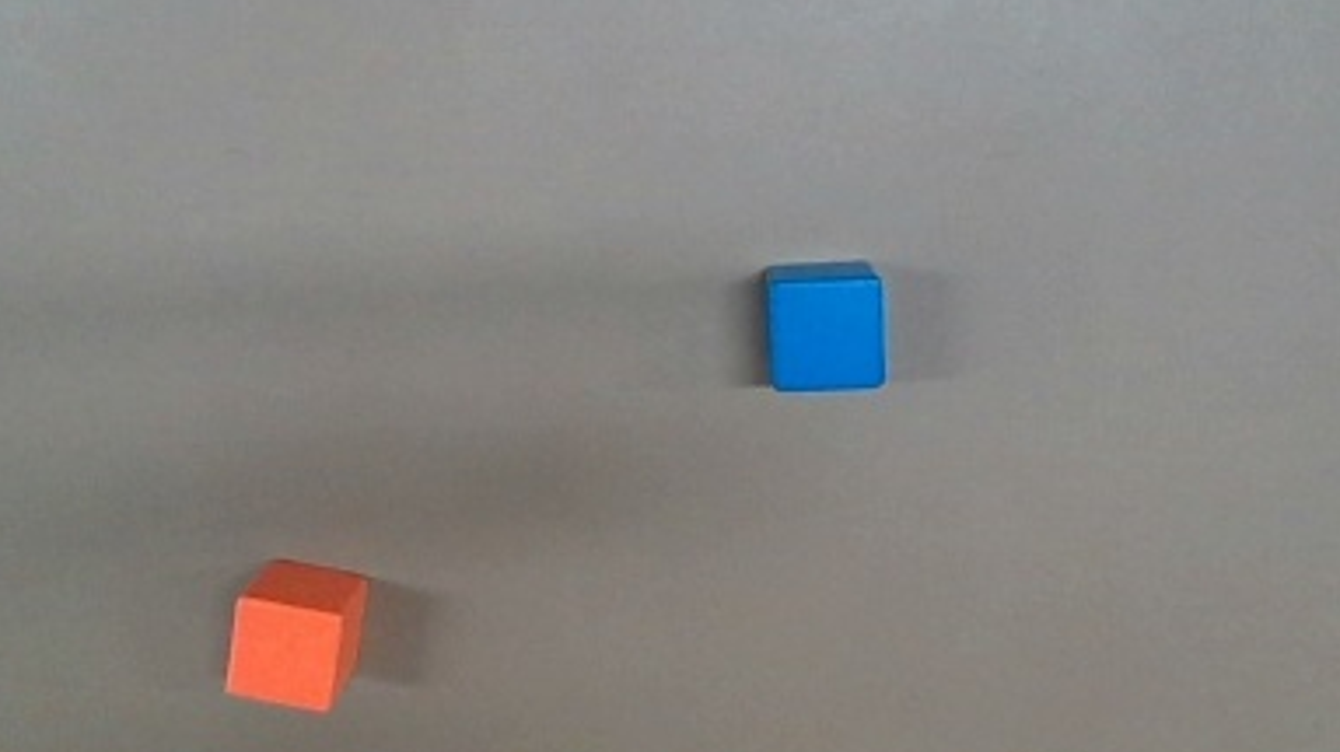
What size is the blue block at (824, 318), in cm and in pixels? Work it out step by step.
Real span ≈ 5.6 cm
Edges: (822, 263), (828, 389)
Span in the image = sqrt((828 - 822)^2 + (389 - 263)^2) = 126 px
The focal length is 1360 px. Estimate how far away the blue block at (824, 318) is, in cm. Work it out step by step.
Depth = focal length * real span / span in the image = 1360 * 5.6 / 126 = 60.4 cm
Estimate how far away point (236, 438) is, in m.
0.66
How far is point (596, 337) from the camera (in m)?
0.64
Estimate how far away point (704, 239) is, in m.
0.63
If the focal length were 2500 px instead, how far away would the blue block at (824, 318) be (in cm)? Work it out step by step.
Depth = focal length * real span / span in the image = 2500 * 5.6 / 126 = 111.1 cm
